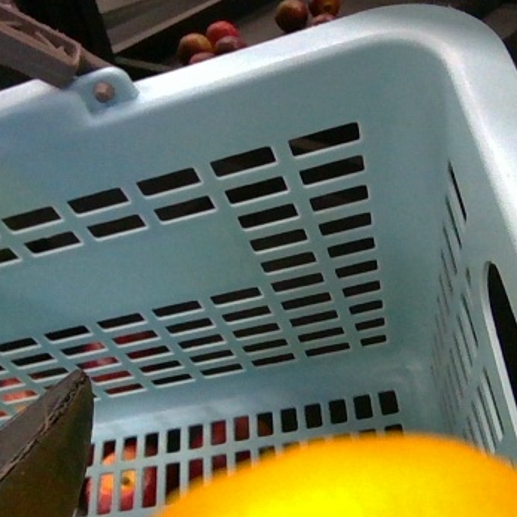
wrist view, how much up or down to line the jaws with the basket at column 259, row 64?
up by 1.1 inches
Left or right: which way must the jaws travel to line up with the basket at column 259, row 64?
left
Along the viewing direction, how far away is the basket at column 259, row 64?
7.9 inches
